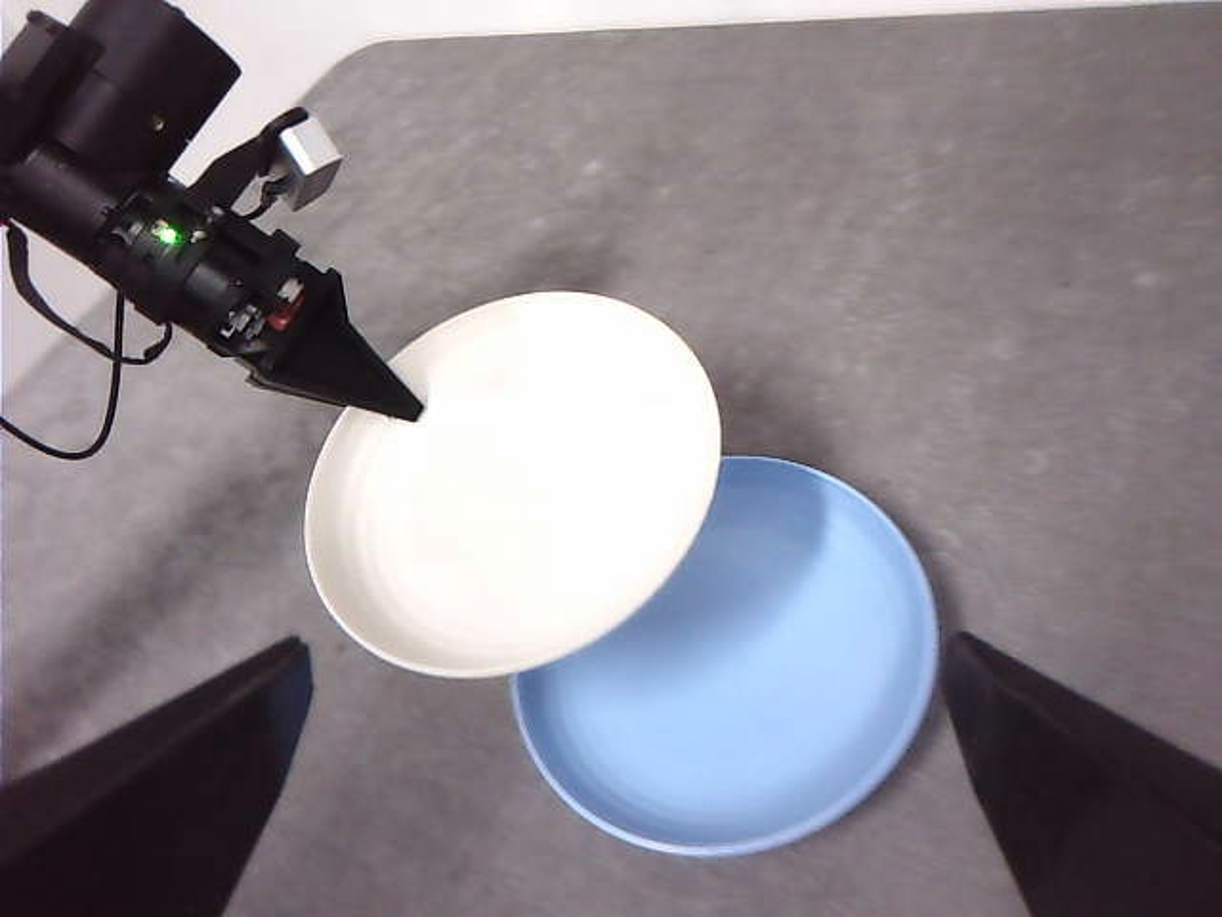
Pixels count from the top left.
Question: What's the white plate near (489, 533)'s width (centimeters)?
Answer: Somewhere near 19.1 centimeters.

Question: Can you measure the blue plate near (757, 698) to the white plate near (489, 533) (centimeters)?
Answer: Straight line: 14.5 centimeters.

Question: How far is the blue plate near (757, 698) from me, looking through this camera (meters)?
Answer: Its depth is about 0.399 meters.

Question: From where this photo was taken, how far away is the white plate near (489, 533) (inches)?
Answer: Roughly 15.7 inches.

